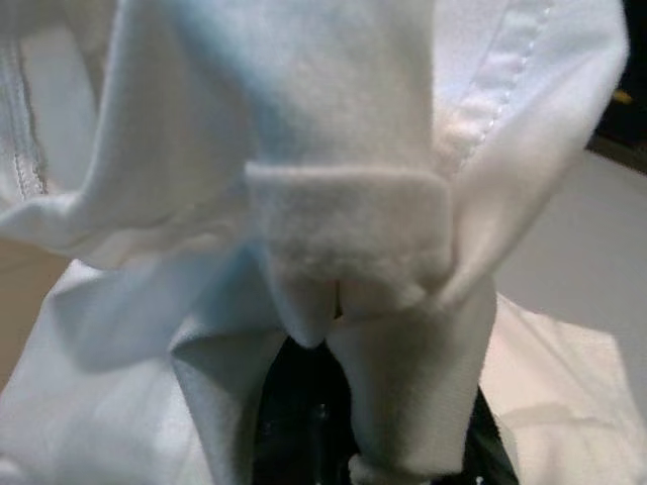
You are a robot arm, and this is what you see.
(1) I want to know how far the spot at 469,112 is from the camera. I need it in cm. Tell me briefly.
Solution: The estimated depth of the spot at 469,112 from the camera is 6.8 cm.
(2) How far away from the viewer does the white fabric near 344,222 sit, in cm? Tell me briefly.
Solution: Looking through the camera, the white fabric near 344,222 is about 5.2 cm away.
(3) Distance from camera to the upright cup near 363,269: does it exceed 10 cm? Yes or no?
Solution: This photo doesn't show any upright cup.
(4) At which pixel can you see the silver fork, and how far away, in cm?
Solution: There isn't a silver fork in this view.
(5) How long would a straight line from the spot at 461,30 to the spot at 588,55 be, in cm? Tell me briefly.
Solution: The real-world distance between the spot at 461,30 and the spot at 588,55 is approximately 2.1 cm.
